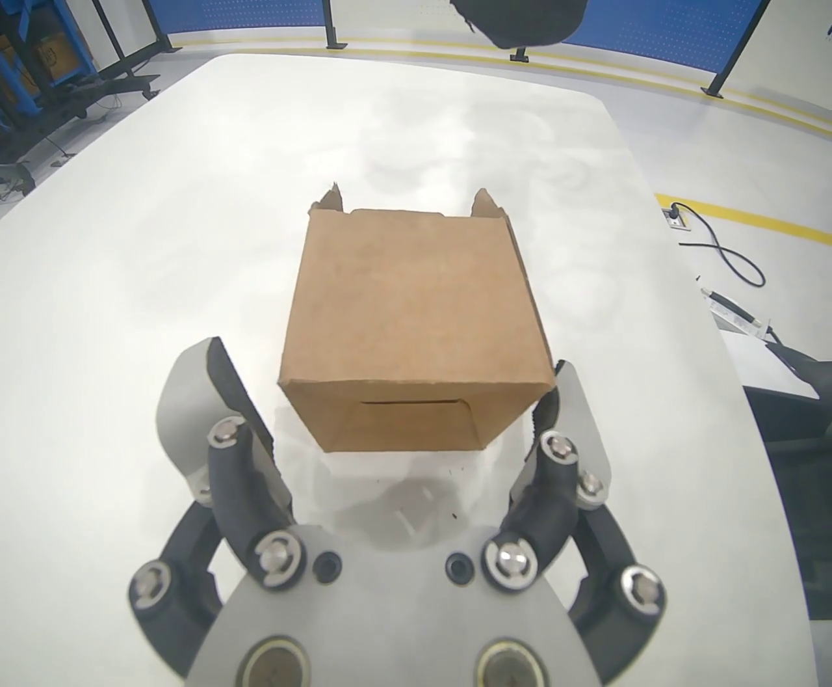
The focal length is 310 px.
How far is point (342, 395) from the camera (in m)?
0.096
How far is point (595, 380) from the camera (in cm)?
18.3
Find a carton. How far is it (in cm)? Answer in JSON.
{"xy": [409, 293], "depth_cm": 10.4}
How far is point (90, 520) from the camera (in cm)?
13.2
